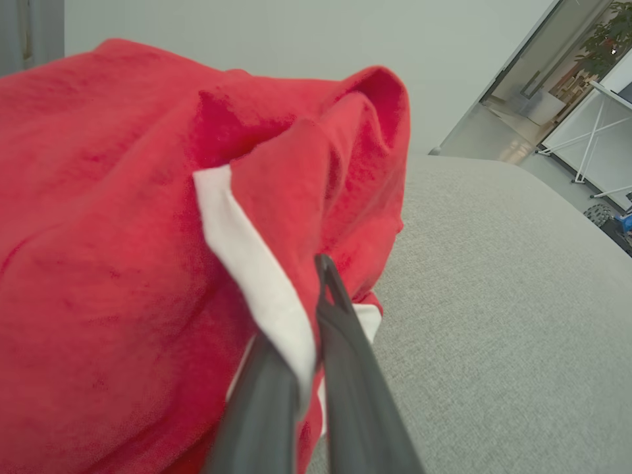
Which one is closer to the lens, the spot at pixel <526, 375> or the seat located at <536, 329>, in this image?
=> spot at pixel <526, 375>
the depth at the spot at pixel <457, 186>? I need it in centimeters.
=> 48.1
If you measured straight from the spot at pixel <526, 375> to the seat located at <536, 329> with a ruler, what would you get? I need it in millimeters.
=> 67
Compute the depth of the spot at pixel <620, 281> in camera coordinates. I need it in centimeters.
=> 47.5
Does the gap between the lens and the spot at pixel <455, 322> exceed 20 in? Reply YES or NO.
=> NO
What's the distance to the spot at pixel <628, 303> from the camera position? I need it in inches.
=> 16.7
